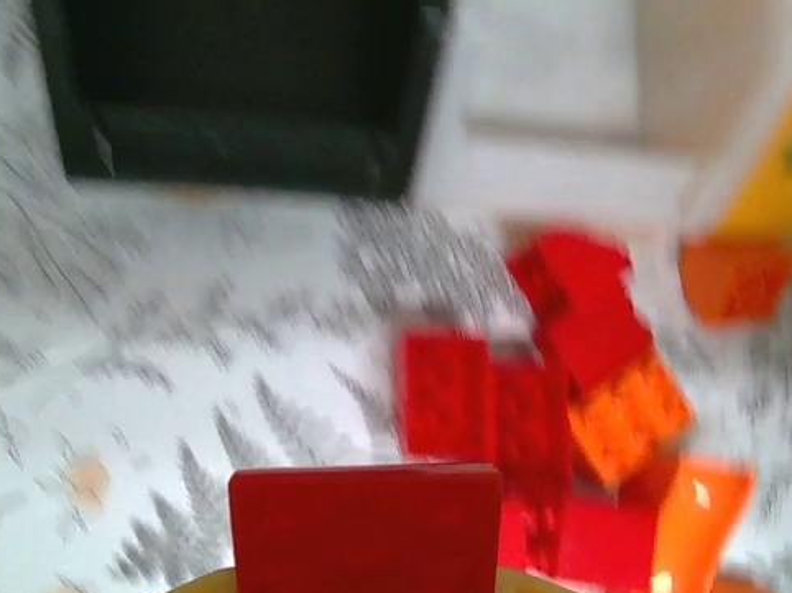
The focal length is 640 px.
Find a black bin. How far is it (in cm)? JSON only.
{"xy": [270, 79], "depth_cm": 25.6}
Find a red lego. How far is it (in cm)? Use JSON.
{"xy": [365, 564], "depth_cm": 6.8}
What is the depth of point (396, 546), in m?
0.068
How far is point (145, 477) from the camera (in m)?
0.237
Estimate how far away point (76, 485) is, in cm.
23.3
